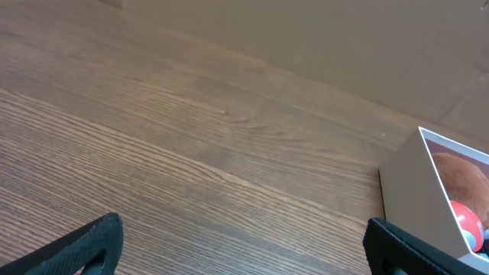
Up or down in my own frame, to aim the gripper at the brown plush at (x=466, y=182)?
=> down
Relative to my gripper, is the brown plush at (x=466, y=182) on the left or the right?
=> right
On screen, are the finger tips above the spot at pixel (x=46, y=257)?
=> yep
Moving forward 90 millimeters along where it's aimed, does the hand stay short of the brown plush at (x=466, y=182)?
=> yep
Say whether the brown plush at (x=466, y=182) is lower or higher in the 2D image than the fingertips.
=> higher
